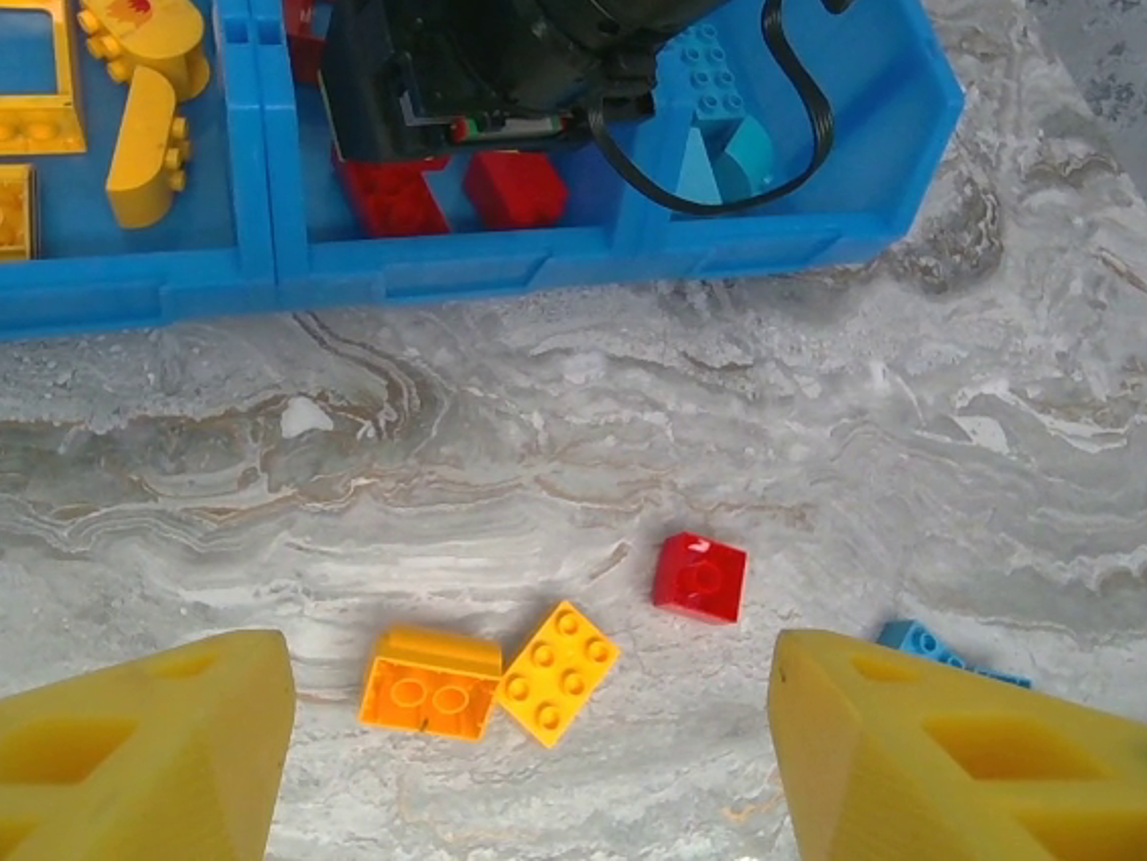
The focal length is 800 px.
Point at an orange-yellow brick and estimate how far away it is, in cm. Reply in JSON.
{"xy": [553, 679], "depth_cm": 31.2}
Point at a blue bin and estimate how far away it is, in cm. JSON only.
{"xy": [100, 277], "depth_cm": 28.4}
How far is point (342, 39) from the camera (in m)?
0.273
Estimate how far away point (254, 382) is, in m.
0.341
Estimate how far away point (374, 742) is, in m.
0.305
